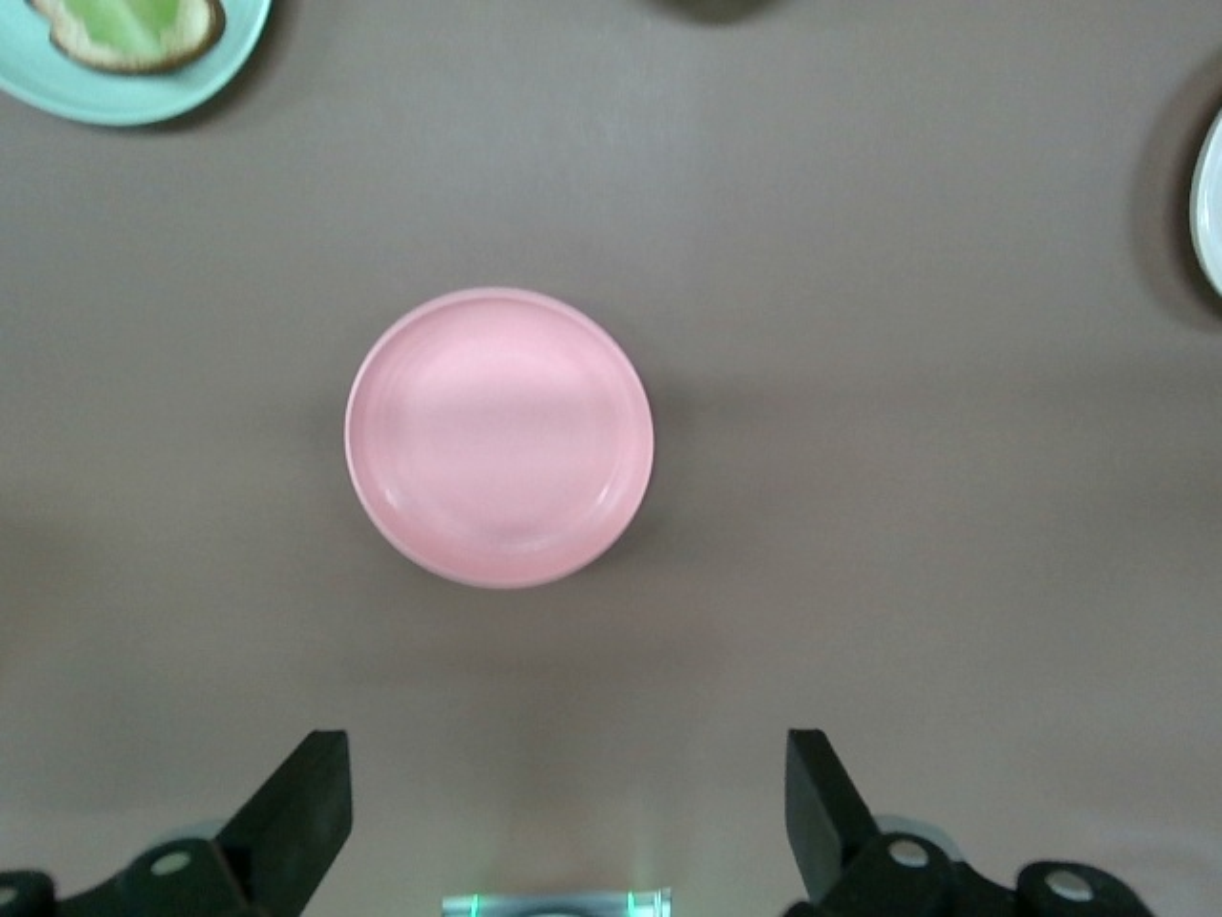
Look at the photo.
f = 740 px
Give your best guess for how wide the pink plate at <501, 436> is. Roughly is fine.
20 centimetres.
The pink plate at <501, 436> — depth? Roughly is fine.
49 centimetres.
